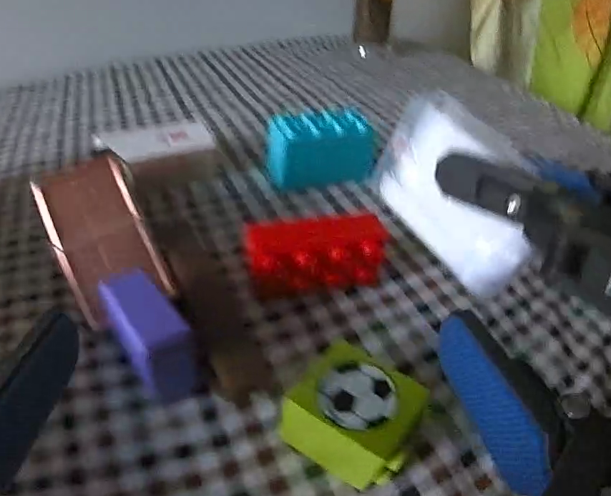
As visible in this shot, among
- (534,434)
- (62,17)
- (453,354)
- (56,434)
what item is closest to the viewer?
(534,434)

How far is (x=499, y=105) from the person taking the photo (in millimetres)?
438

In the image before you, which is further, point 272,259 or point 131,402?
point 272,259

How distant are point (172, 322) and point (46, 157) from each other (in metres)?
0.225

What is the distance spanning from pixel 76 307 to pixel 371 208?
0.578 feet

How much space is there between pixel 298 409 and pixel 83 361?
0.095 metres

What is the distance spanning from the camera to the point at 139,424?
146mm

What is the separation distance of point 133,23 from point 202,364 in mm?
435

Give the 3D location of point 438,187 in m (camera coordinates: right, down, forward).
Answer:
(0.053, -0.023, 0.167)

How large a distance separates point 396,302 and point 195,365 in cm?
10.1

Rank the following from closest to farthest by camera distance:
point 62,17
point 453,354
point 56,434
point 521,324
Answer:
point 453,354 → point 56,434 → point 521,324 → point 62,17

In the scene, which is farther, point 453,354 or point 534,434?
point 453,354

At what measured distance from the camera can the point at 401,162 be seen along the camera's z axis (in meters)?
0.179

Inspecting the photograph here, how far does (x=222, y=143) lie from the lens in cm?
31.2

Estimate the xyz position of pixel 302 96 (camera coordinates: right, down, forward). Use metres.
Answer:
(-0.002, -0.142, 0.396)

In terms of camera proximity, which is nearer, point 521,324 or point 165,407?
point 165,407

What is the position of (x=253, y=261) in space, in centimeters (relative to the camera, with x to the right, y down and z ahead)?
(-2.2, 0.6, 18.6)

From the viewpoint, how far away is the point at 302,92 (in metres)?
0.403

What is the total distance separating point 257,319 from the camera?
192 millimetres

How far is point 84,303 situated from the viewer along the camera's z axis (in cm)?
16.4

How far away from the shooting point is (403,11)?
0.611 metres

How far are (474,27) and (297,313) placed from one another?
630 mm

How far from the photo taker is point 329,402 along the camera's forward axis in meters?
0.131
